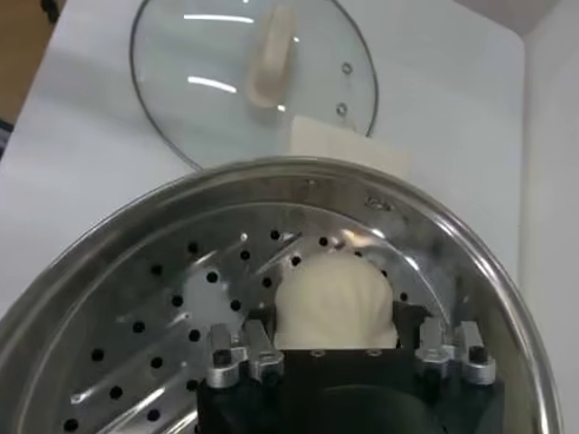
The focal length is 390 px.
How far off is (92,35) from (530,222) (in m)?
0.562

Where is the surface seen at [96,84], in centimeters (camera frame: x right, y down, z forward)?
(-19.1, -13.2, 40.4)

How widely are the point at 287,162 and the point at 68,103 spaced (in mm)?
298

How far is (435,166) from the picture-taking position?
47.7cm

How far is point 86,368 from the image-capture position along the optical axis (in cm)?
21.7

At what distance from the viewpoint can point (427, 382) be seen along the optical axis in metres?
0.142

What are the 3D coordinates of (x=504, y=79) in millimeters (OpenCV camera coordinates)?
(308, -197, 538)

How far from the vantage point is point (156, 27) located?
0.432 metres

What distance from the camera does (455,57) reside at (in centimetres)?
52.3

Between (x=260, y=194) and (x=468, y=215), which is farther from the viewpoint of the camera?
(x=468, y=215)

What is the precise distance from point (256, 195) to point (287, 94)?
243 mm

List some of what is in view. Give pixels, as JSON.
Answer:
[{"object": "cream-white baozi", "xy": [336, 301]}]

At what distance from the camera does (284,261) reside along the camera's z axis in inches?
10.25

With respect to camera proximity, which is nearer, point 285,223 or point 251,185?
point 251,185

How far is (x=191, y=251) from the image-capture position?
246 millimetres

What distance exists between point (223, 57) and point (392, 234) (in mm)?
300

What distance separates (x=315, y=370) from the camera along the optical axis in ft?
0.489

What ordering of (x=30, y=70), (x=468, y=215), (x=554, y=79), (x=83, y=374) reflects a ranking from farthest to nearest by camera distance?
1. (x=30, y=70)
2. (x=554, y=79)
3. (x=468, y=215)
4. (x=83, y=374)
